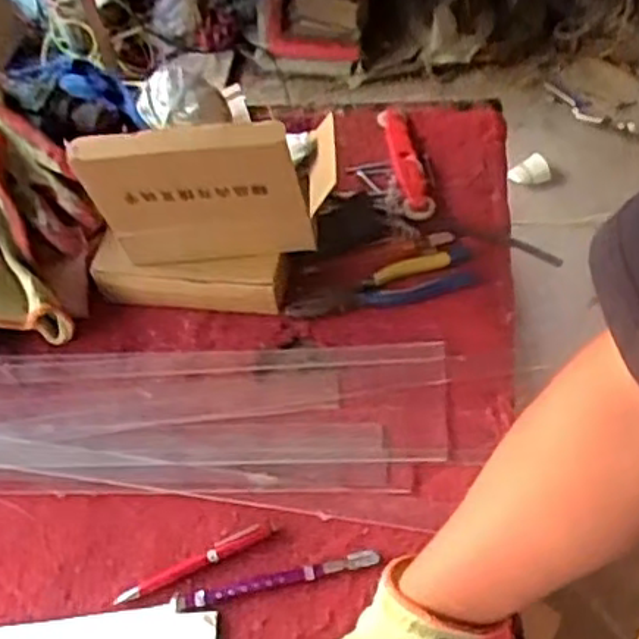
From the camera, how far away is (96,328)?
890mm

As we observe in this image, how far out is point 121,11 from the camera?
8.875 feet

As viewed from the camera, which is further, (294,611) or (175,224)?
(175,224)

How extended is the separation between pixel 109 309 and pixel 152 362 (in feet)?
0.391

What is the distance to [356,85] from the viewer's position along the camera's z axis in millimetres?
2689

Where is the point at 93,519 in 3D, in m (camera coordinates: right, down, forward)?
(-0.196, 0.176, 0.735)

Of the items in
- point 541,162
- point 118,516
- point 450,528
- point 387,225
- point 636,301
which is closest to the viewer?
point 636,301

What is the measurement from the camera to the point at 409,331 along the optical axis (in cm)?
81.0

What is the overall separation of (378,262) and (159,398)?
0.264 meters

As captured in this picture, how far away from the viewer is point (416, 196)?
920 mm

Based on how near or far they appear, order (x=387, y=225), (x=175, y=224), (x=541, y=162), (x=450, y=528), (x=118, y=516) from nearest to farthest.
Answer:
(x=450, y=528) < (x=118, y=516) < (x=175, y=224) < (x=387, y=225) < (x=541, y=162)

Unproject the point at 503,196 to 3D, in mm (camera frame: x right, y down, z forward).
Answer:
(205, -137, 912)

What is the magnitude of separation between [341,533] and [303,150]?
0.391 metres

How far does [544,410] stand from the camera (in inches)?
17.54

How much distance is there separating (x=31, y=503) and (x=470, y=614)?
1.404 ft

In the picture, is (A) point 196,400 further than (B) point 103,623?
Yes

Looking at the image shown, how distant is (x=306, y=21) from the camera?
2.683 metres

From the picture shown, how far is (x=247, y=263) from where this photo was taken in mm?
860

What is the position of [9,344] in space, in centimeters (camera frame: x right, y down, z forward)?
(-30.7, 2.7, 86.3)

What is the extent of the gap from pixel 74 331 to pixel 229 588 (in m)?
0.339

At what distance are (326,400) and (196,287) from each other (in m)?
0.186

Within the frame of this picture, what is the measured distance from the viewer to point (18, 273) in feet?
2.850

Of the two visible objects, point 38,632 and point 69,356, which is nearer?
point 38,632
